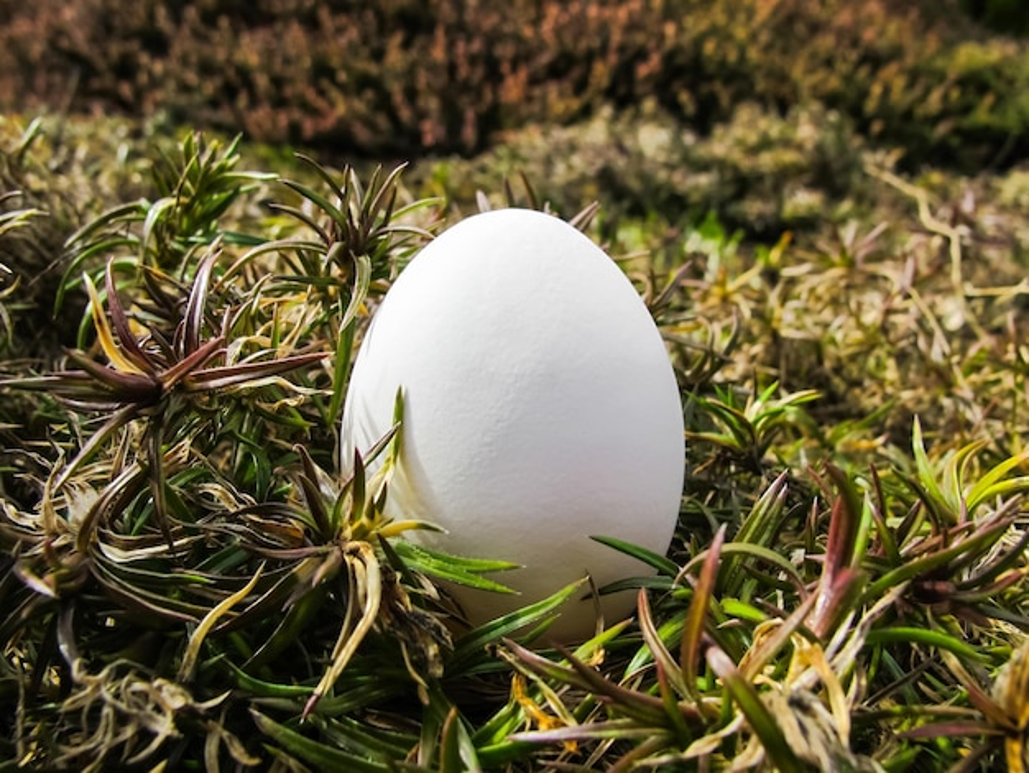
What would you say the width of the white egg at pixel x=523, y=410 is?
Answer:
4.3 cm
